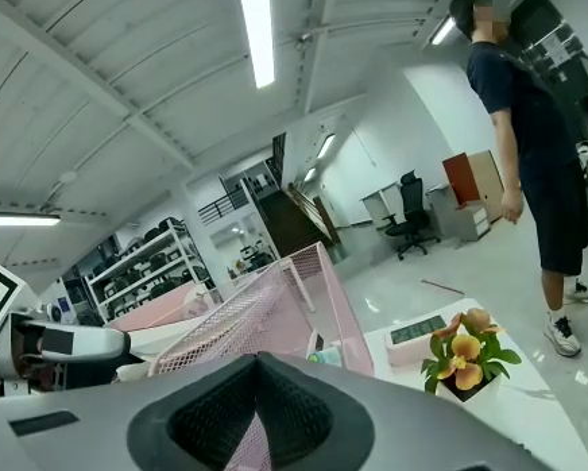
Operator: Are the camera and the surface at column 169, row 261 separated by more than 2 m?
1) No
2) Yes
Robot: 2) Yes
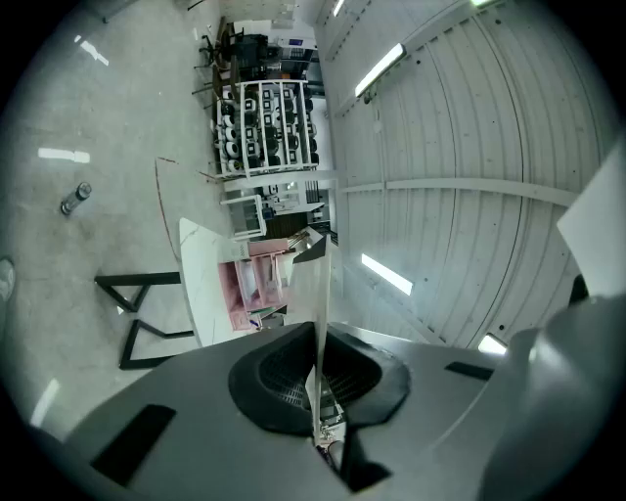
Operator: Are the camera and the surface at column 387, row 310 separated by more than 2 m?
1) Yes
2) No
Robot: 1) Yes
